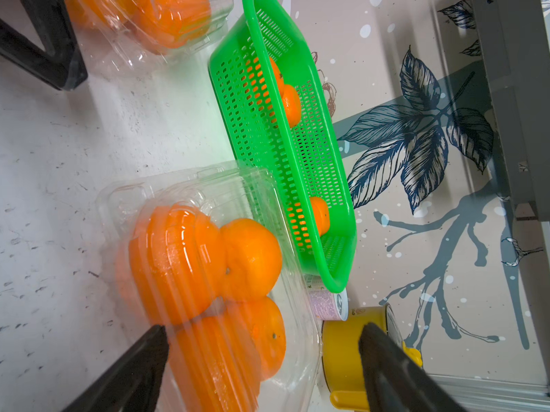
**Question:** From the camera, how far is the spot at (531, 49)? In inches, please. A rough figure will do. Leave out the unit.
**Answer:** 12

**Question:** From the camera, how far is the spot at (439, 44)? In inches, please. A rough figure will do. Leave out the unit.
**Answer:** 19

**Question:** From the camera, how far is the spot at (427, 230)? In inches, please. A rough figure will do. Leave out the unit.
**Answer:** 22

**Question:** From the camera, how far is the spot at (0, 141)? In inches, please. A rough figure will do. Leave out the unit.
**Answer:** 5

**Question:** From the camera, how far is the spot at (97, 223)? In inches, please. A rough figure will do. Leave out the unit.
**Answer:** 6

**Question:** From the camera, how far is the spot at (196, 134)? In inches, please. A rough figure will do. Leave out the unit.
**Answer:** 10

